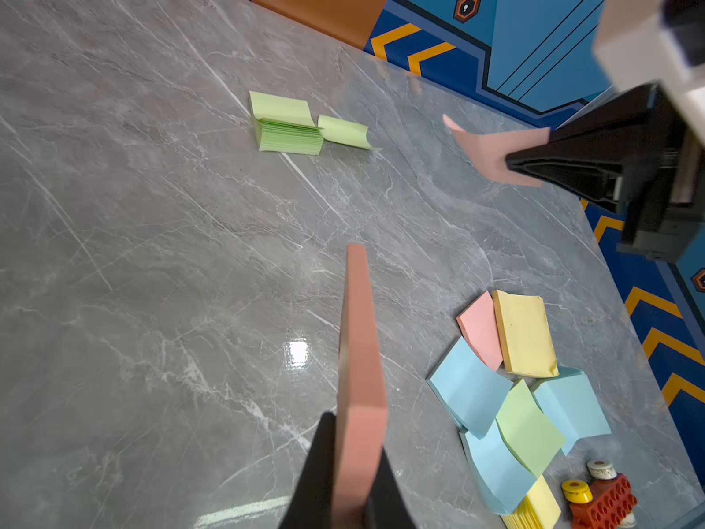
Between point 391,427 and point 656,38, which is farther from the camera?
point 391,427

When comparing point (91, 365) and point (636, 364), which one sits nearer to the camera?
point (91, 365)

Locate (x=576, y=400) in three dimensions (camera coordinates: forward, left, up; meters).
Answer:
(0.389, -0.289, -0.164)

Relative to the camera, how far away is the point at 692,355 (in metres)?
0.575

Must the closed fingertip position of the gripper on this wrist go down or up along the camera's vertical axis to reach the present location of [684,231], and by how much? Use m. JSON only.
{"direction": "up", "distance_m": 0.065}

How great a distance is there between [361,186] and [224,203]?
176 mm

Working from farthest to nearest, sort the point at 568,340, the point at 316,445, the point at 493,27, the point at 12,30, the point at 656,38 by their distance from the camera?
the point at 493,27 > the point at 568,340 > the point at 12,30 > the point at 656,38 > the point at 316,445

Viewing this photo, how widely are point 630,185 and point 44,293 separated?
397mm

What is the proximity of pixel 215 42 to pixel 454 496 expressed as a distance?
563 millimetres

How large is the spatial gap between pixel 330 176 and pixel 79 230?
25.3 cm

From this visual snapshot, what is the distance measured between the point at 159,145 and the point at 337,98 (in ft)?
0.836

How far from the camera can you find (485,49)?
0.573 metres

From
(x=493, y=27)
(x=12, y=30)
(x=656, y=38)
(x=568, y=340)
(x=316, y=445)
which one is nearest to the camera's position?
(x=316, y=445)

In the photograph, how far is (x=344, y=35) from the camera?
1.699 ft

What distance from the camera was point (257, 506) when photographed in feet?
0.754

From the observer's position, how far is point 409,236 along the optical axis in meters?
0.402

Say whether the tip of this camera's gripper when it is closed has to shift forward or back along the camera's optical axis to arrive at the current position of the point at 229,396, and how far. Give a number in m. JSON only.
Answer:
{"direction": "forward", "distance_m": 0.150}

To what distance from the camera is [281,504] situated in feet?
0.777

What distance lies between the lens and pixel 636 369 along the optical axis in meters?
0.540

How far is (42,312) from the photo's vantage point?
21.1 centimetres

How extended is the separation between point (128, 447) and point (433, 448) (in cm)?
27.0

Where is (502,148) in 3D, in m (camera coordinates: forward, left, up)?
(0.225, -0.114, 0.083)

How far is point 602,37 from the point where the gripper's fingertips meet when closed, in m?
0.167

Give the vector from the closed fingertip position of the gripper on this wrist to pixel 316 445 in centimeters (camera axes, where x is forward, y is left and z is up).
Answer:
(-2.0, 0.8, 0.6)

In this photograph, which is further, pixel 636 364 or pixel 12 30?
pixel 636 364

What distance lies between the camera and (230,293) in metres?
0.274

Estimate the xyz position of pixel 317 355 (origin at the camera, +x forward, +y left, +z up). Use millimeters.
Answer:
(290, 35, -84)
